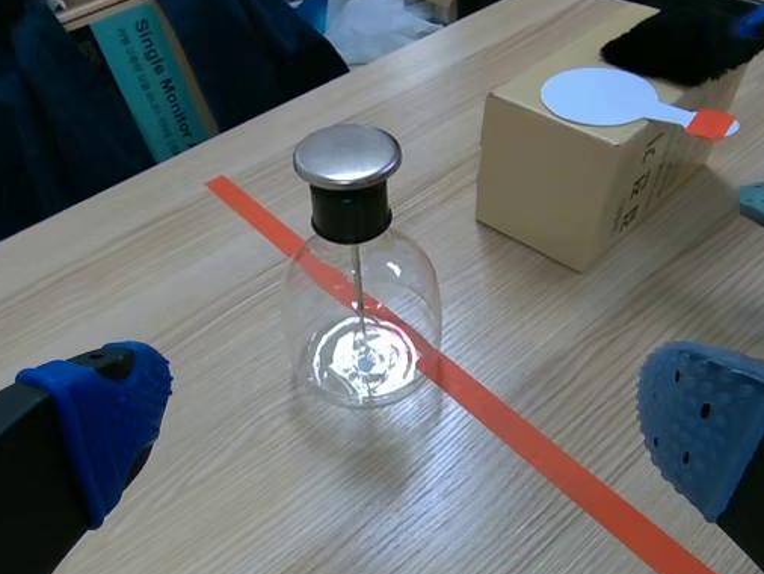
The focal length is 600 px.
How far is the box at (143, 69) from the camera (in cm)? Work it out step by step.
True span ≈ 7.3 cm
Edge pixels: (117, 88), (179, 45)
Span in the image = √((179 − 117)² + (88 − 45)²) = 75 px
Distance = focal length × true span ÷ span in the image = 600 × 7.3 ÷ 75 = 58.4 cm
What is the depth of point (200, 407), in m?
0.372
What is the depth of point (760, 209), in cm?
32.2
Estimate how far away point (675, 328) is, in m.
0.375
